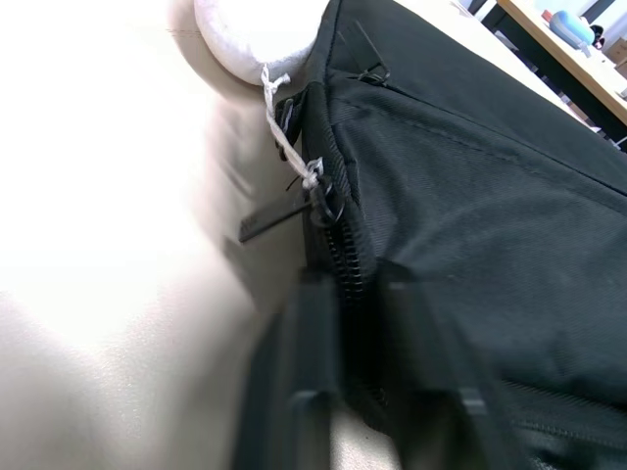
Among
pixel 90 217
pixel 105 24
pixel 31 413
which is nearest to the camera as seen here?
pixel 31 413

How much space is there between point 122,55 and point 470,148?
0.444 ft

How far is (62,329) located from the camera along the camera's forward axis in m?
0.082

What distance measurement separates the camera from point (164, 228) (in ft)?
0.357

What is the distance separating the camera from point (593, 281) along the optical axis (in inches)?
5.32

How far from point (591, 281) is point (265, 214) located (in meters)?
0.116

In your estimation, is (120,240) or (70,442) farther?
(120,240)

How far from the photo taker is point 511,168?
0.146 m

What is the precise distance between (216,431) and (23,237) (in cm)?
6.3

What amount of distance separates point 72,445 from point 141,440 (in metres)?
0.012

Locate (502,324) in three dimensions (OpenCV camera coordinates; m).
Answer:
(0.052, 0.025, 0.107)

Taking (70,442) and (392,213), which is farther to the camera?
(392,213)

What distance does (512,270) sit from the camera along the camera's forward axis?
0.119 meters

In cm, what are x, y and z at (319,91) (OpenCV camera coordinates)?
(0.2, -4.8, 13.1)

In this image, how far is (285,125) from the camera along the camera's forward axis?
0.131 meters

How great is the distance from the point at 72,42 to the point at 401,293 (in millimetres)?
145

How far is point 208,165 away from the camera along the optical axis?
5.17 inches

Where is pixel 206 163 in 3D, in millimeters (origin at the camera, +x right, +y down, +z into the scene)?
(-37, -24, 132)

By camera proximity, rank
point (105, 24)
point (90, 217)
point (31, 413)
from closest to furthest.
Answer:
point (31, 413)
point (90, 217)
point (105, 24)

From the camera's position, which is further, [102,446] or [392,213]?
[392,213]

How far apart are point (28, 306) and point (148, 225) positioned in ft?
0.113

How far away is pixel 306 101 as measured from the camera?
0.434ft

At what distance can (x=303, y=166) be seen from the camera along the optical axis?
11.1 cm
